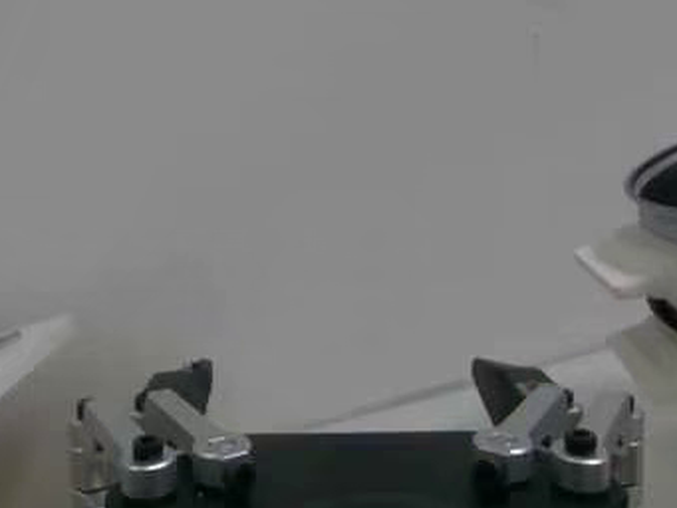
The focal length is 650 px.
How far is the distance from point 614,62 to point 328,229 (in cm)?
31.8

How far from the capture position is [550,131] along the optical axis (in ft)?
2.096

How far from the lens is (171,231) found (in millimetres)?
669

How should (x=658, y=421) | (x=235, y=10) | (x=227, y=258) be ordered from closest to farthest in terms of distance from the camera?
(x=658, y=421), (x=235, y=10), (x=227, y=258)

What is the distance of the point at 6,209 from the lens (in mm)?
665

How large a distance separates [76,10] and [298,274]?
0.345 metres

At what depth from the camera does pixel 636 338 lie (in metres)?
0.390

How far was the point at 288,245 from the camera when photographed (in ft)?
2.205

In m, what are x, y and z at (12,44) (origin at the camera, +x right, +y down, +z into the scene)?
(-0.328, -0.210, 0.627)

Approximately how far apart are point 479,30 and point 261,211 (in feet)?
0.907

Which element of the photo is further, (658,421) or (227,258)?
(227,258)

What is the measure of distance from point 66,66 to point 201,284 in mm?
260

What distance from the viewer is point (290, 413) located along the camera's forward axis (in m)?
0.723

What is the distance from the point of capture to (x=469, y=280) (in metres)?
0.679

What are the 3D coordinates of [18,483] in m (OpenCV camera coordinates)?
(-0.368, 0.263, 0.743)

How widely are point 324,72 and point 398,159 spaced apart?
0.112m

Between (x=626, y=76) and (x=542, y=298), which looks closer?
(x=626, y=76)

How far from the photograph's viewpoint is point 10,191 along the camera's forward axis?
66.0 centimetres

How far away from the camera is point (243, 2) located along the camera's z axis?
61.6 cm

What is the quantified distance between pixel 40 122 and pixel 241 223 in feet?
0.751

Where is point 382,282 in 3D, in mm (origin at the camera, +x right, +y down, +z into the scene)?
(44, 29, 681)

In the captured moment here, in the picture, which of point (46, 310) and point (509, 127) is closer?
point (509, 127)

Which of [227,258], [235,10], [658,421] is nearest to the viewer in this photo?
[658,421]
